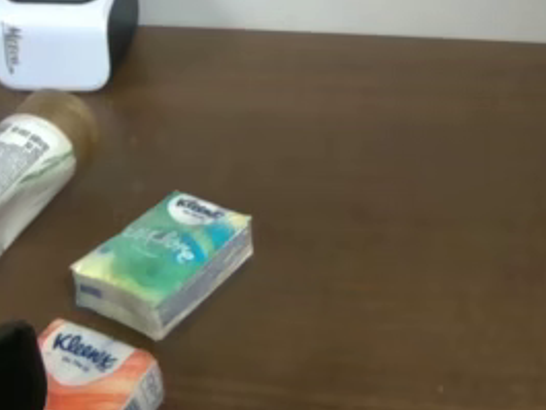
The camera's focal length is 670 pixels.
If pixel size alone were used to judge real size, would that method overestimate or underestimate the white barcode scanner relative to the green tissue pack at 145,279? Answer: Underestimate.
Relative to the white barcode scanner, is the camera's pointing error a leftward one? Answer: No.
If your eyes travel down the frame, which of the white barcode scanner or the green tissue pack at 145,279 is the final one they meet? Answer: The green tissue pack.
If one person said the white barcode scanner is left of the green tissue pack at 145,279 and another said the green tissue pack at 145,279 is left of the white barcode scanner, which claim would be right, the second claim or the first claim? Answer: The first claim.
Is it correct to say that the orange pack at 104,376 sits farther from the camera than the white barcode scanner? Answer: No.
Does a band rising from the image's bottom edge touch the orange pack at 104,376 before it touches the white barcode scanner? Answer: Yes.
